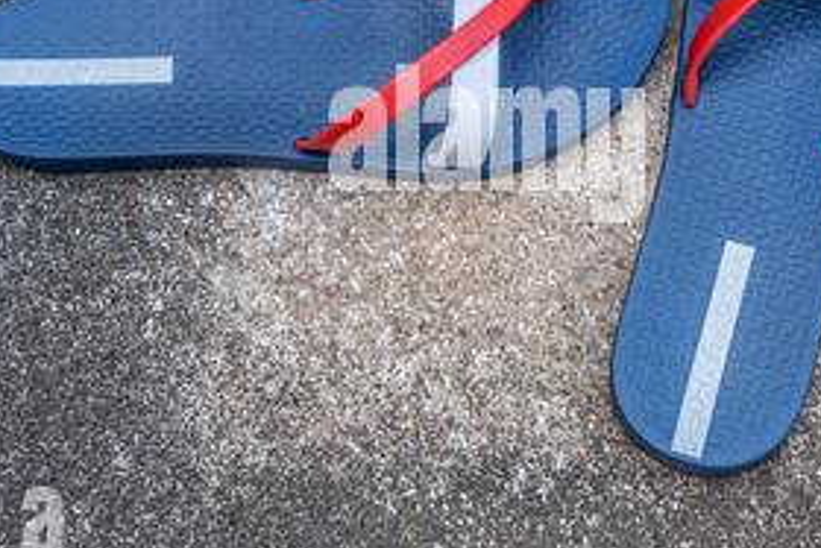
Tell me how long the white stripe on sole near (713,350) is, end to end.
About 3.0 inches.
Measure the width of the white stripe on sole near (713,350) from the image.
Looks like 0.4 inches.
